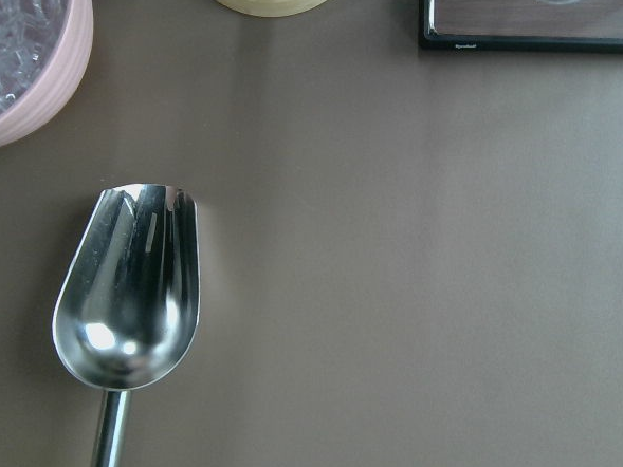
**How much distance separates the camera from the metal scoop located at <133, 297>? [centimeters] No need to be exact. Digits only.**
35

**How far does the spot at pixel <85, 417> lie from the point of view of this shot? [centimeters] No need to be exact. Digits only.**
37

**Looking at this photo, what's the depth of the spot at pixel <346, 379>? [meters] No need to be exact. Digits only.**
0.37

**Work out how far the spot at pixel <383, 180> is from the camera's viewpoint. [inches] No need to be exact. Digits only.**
15

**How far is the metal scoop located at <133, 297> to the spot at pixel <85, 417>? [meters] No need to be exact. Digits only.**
0.10

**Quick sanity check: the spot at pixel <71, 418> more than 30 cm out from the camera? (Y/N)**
Y

